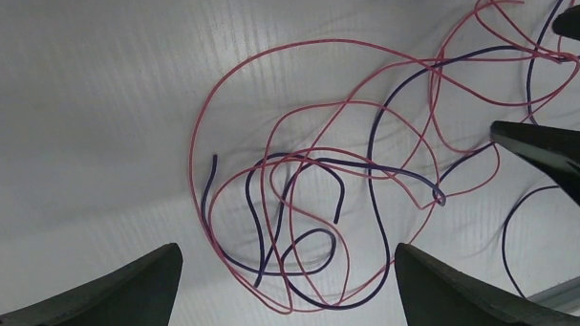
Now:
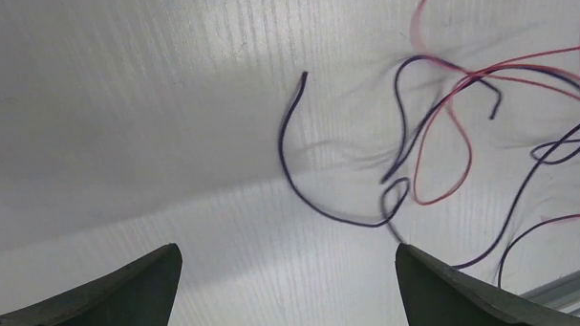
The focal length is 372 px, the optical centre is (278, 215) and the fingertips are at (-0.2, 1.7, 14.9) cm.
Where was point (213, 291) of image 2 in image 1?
[219, 288]
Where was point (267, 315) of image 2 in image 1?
[270, 315]
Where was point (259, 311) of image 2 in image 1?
[263, 310]
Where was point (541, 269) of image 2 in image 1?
[539, 273]
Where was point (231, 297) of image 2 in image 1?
[236, 295]
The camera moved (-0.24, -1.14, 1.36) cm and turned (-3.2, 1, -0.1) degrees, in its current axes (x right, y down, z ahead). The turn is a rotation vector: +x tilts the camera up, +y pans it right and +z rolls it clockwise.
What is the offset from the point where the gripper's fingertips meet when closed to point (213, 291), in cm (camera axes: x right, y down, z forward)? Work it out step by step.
Match in image 1: (219, 288)
Lens distortion: small
Without the rotation = (219, 288) rotated by (3.2, -1, 0.1) degrees = (213, 267)
Parallax in y = 267 - 291 = -24 px
Pixels from centre = 267 - 215 = 52 px
Depth = (focal length * move down - pixels from centre * move ahead) / parallax = (372 * (-1.14) - 52 * 1.36) / (-24) = (-424.08 - 70.72) / (-24) = -494.8 / (-24) = 20.6 cm
Right of the camera = (x - centre x) * depth / focal length = (213 - 278) * 20.6 / 372 = -3.6 cm
Down from the camera = (y - centre y) * depth / focal length = (291 - 215) * 20.6 / 372 = 4.2 cm
From the fingertips = (right, down, depth) - fingertips = (-3.6, 4.2, 20.6) - (-0.2, 1.7, 14.9) = (-3.4, 2.5, 5.7) cm
Between the fingers? no
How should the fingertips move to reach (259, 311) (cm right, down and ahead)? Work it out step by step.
Match in image 1: (263, 310)
Lens distortion: small
Without the rotation = (263, 310) rotated by (3.2, -1, 0.1) degrees = (257, 288)
Parallax in y = 288 - 311 = -23 px
Pixels from centre = 288 - 215 = 73 px
Depth = (focal length * move down - pixels from centre * move ahead) / parallax = (372 * (-1.14) - 73 * 1.36) / (-23) = (-424.08 - 99.28) / (-23) = -523.36 / (-23) = 22.8 cm
Right of the camera = (x - centre x) * depth / focal length = (259 - 278) * 22.8 / 372 = -1.2 cm
Down from the camera = (y - centre y) * depth / focal length = (311 - 215) * 22.8 / 372 = 5.9 cm
From the fingertips = (right, down, depth) - fingertips = (-1.2, 5.9, 22.8) - (-0.2, 1.7, 14.9) = (-1.0, 4.2, 7.9) cm
Between the fingers? no
